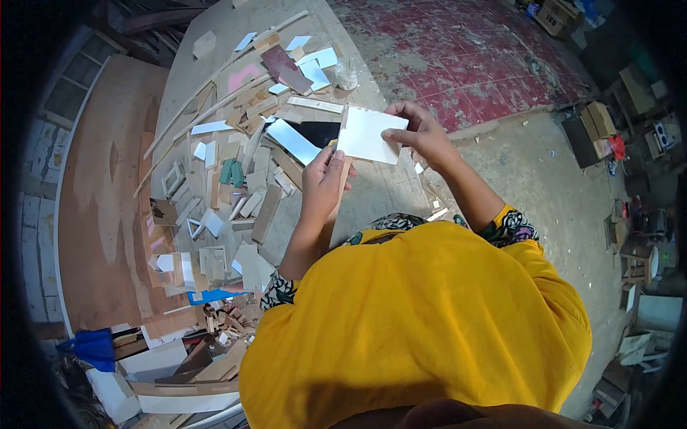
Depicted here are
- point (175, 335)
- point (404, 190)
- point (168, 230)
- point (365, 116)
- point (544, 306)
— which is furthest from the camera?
point (175, 335)

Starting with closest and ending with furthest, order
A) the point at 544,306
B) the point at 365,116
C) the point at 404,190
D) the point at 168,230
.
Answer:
the point at 544,306
the point at 365,116
the point at 404,190
the point at 168,230

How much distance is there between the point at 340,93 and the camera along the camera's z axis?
0.652 m

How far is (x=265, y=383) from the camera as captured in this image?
0.175 meters

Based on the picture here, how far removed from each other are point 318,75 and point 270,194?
18.09 inches

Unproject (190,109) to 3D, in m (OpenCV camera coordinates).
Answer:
(-0.783, -0.537, 0.719)

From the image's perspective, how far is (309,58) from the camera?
0.663 meters

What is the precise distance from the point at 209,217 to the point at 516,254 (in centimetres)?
84.2

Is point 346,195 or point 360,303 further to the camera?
point 346,195

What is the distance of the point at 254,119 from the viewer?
0.653 metres

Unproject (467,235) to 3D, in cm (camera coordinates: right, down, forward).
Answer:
(14.7, 1.8, 26.3)

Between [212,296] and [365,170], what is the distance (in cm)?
126.1

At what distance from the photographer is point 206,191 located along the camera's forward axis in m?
0.670

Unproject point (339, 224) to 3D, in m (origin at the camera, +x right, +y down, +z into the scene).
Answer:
(-0.045, 0.007, 0.621)

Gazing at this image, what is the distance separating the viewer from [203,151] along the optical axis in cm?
67.7

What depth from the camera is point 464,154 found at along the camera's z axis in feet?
4.173

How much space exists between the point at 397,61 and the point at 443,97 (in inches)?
17.51

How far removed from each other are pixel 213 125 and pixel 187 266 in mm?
579

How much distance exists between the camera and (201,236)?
66.8cm

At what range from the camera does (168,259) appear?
1.977 feet

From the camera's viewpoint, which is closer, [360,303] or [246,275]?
[360,303]

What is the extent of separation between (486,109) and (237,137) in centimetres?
147.3
